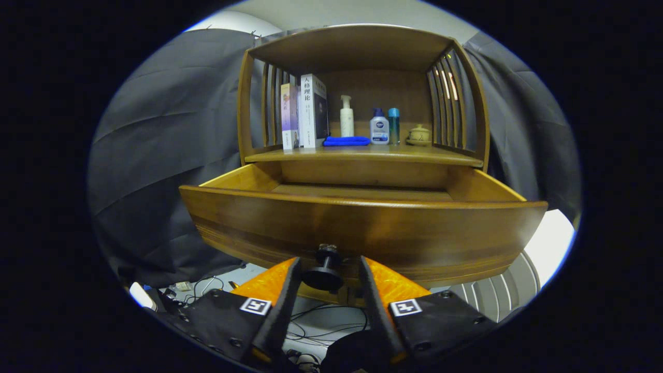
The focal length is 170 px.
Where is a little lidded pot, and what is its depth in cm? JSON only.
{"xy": [419, 135], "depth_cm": 47.1}
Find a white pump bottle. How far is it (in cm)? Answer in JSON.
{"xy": [346, 117], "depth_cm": 49.6}
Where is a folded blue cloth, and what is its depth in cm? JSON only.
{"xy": [346, 140], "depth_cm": 47.4}
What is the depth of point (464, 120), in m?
0.289
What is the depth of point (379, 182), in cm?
44.8
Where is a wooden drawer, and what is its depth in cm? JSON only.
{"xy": [362, 228], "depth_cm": 14.2}
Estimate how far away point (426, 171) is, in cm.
40.2
